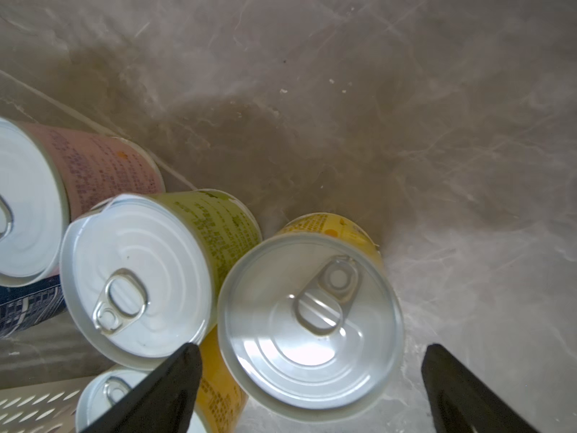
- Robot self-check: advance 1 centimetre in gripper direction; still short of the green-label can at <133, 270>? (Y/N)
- Y
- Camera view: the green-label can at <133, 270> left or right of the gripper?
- left
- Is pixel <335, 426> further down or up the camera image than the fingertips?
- down
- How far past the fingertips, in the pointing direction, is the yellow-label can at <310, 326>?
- 0.9 centimetres
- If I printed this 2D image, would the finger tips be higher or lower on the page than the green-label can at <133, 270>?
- lower
